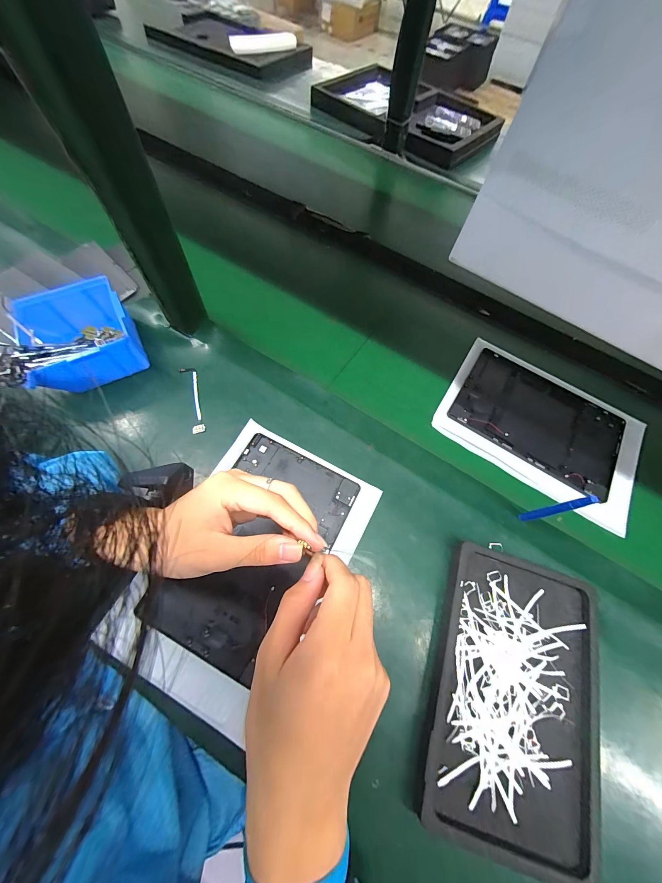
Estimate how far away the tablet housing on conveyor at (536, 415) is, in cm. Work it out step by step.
Endpoints: (464, 380), (616, 462)
Real size ≈ 26.3 cm
Apparent size = √((616 - 464)² + (462 - 380)²) = 173 px
Focal length ≈ 300 px
Distance = focal length · real size / apparent size = 300 · 26.3 / 173 = 45.6 cm
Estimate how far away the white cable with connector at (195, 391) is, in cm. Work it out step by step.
Endpoints: (187, 368), (200, 434)
Real size ≈ 9.4 cm
Apparent size = √((200 - 187)² + (434 - 368)²) = 67 px
Distance = focal length · real size / apparent size = 300 · 9.4 / 67 = 42.1 cm
